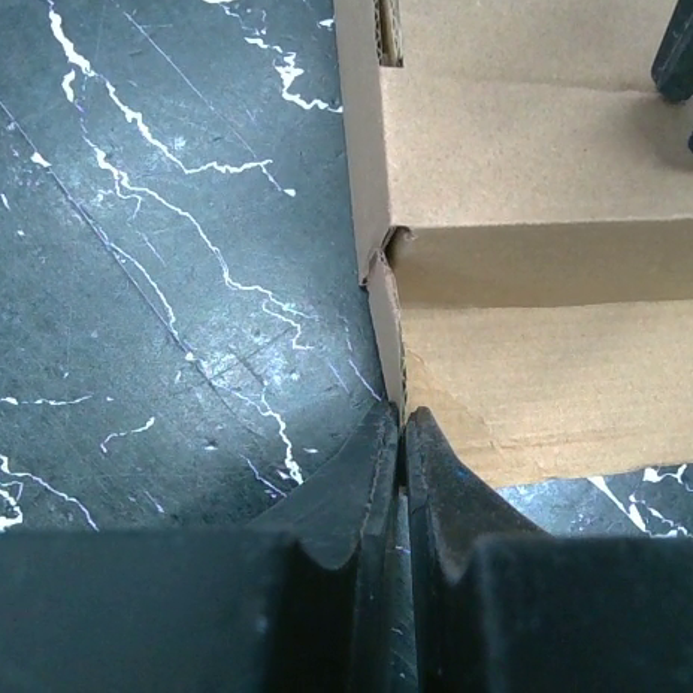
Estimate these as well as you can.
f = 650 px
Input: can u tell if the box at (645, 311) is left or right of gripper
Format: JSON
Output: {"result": "right"}
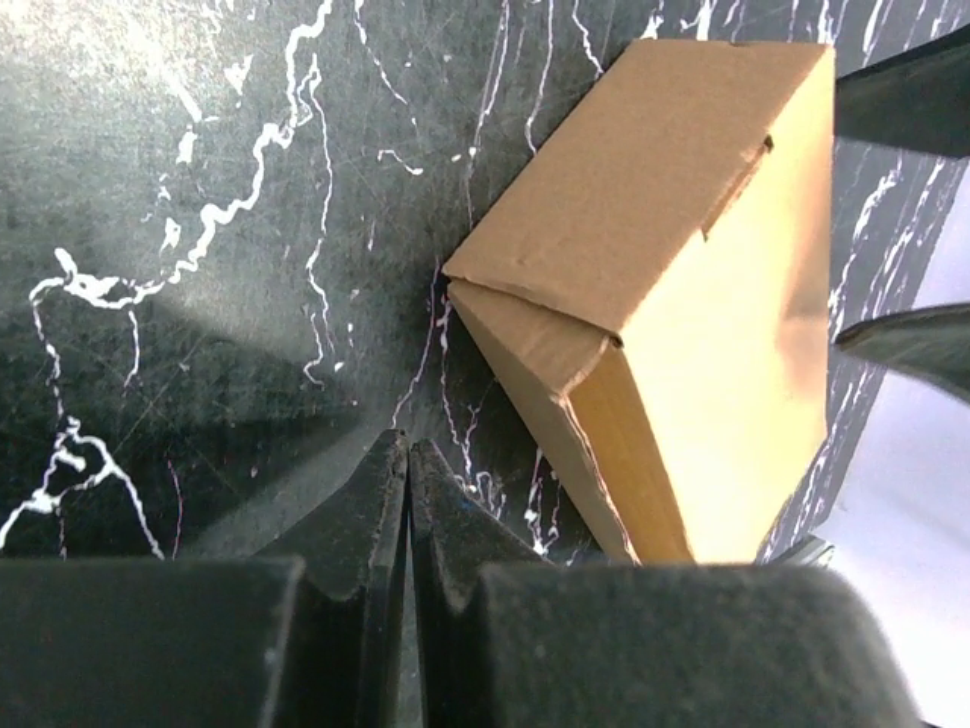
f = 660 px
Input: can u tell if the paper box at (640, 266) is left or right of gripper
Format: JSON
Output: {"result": "right"}
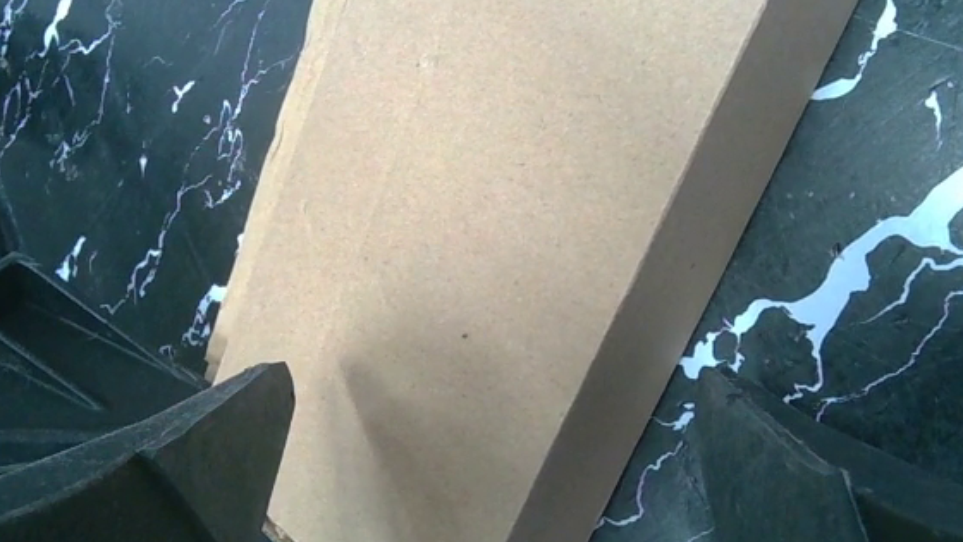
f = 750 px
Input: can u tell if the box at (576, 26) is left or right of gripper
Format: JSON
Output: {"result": "right"}
